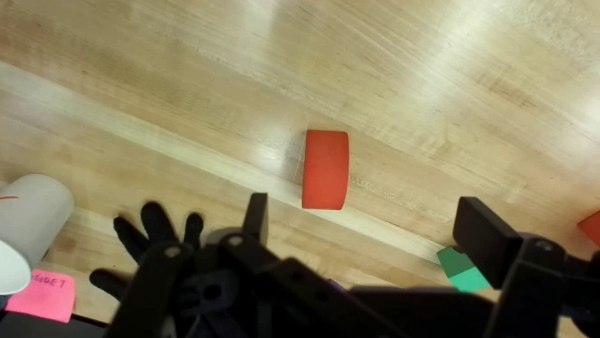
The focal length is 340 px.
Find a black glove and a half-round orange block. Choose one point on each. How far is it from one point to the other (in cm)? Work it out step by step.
Black glove: at (107, 280), depth: about 41.1 cm
Half-round orange block: at (328, 150), depth: about 28.5 cm
Offset in the image plane: about 29.5 cm
Depth offset = 41.1 - 28.5 = 12.6 cm
Distance = sqrt(offset in the image plane^2 + depth offset^2) = sqrt(29.5^2 + 12.6^2) = 32.1 cm
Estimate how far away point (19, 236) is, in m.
0.288
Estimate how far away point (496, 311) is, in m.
0.076
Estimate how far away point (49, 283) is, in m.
0.431
